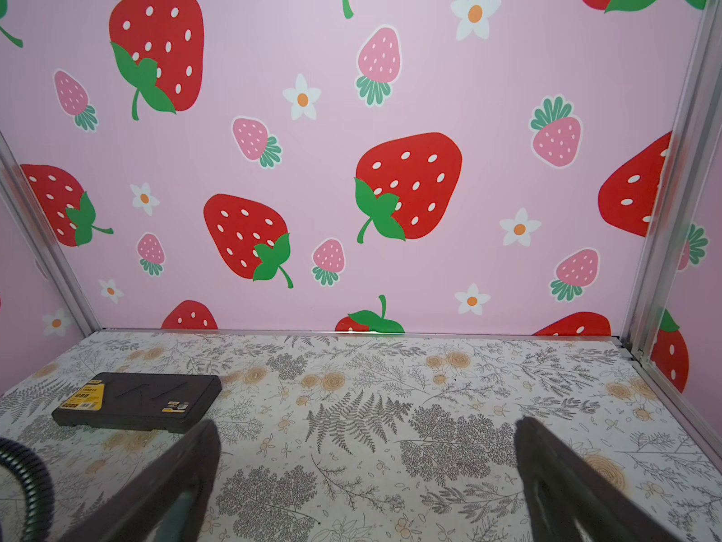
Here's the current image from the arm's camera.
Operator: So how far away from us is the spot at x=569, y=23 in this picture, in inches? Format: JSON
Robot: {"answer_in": 15}
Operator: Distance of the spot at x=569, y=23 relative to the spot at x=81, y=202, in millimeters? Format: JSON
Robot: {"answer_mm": 932}
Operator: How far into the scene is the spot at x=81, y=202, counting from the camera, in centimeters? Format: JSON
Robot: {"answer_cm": 66}
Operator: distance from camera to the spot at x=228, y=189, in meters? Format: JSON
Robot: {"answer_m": 0.59}
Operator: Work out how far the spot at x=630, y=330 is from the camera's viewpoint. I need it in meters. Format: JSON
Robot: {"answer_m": 0.53}
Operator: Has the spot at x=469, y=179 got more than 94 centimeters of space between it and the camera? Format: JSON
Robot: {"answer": false}
